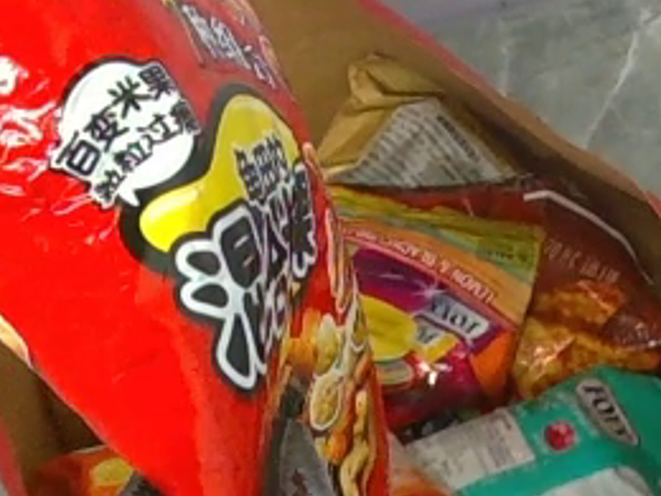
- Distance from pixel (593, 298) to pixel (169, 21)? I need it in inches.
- Straight line: 12.5 inches.
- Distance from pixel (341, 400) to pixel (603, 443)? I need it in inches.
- Straight line: 8.6 inches.
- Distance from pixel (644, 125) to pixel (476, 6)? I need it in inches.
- Straight line: 4.5 inches.
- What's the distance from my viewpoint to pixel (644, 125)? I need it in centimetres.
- Roughly 52.5 centimetres.
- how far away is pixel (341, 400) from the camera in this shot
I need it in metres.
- It's about 0.162 metres away.
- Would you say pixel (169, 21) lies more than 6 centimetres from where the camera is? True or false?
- true
